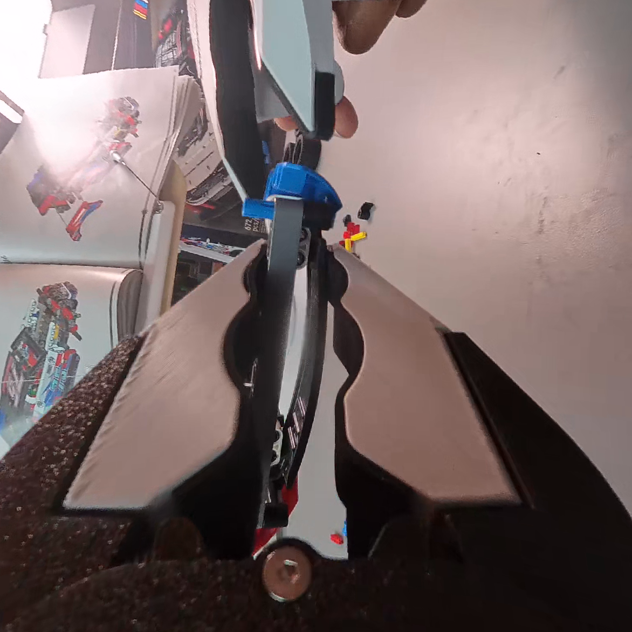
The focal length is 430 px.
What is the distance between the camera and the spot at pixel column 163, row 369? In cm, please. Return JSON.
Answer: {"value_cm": 8.7}
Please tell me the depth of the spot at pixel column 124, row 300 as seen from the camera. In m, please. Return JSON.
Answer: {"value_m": 0.393}
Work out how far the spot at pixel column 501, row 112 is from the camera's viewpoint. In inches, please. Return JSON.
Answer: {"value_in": 8.2}
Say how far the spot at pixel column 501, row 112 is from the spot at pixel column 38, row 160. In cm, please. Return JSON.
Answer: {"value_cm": 47.4}
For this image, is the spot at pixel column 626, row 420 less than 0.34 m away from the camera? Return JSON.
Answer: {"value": true}
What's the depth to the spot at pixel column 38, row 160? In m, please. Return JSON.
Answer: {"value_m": 0.461}
